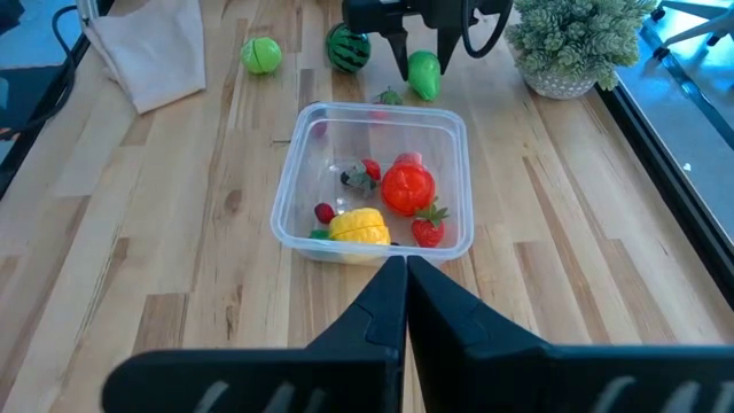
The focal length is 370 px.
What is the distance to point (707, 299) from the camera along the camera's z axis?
342mm

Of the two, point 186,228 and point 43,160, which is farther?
point 43,160

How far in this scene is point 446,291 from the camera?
0.263 feet

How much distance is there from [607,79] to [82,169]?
613mm

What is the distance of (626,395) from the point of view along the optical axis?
0.036 meters

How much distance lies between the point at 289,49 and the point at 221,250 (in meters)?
0.334

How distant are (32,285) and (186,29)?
40.0 centimetres

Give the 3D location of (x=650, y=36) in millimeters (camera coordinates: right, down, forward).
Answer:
(1507, -926, 1988)

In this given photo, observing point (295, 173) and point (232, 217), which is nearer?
point (295, 173)

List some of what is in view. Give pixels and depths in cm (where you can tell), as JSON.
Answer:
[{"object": "red tomato", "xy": [407, 188], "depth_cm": 36.4}, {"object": "clear container", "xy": [374, 181]}]

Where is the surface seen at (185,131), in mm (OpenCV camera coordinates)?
(-230, -95, 458)

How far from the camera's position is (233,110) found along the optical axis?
1.570 feet

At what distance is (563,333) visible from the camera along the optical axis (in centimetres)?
32.5

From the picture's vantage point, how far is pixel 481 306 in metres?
0.073

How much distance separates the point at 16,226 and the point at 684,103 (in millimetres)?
2252

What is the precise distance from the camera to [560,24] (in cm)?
40.9

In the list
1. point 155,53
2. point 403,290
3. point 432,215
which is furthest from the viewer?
point 155,53

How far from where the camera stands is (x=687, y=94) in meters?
1.702
